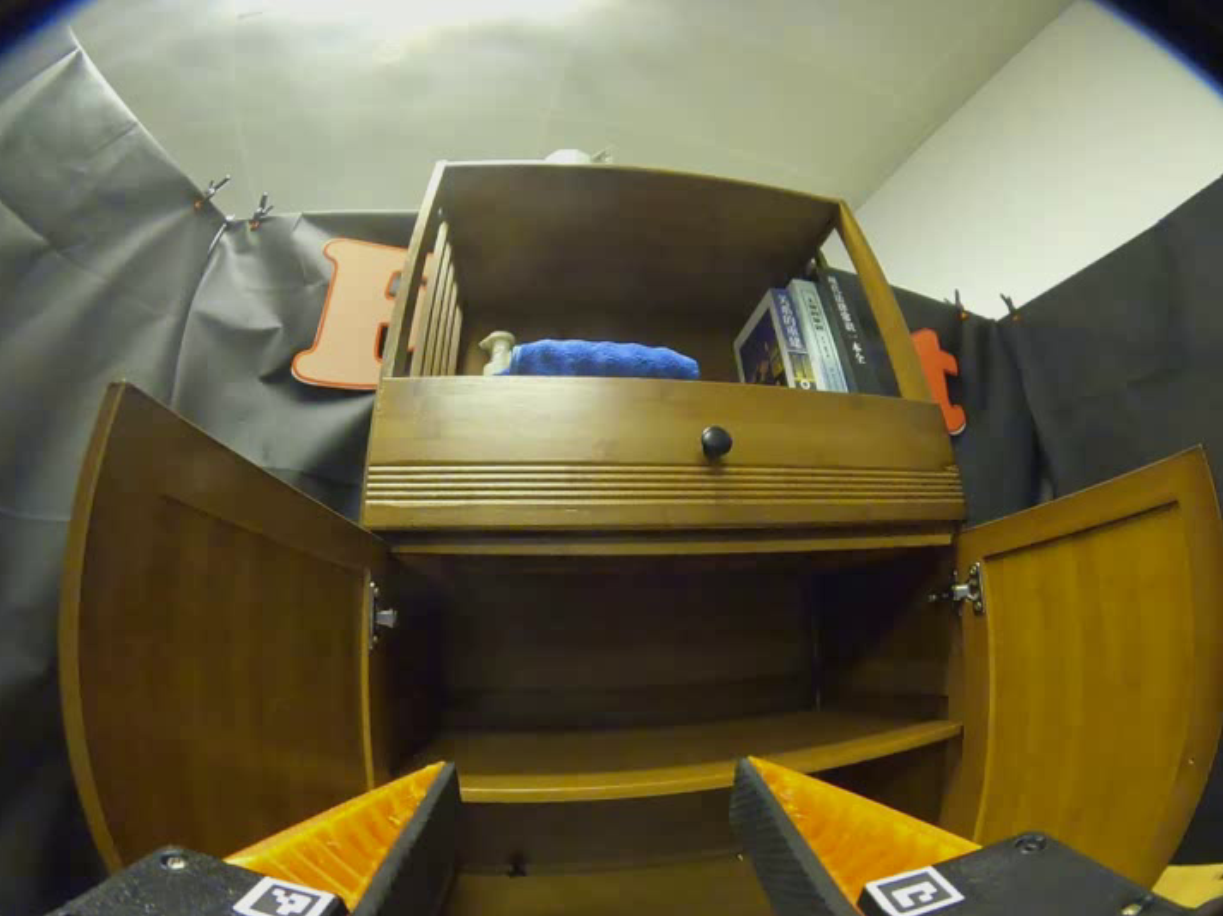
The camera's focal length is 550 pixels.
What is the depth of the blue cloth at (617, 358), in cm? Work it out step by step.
True size: about 16.9 cm
Edges: (512, 356), (695, 361)
Size in pixels = sqrt((695 - 512)^2 + (361 - 356)^2) = 183 px
Depth = focal length * true size / size in pixels = 550 * 16.9 / 183 = 50.8 cm
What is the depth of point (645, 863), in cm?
67.3
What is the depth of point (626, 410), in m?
0.436
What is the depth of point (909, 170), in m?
1.606
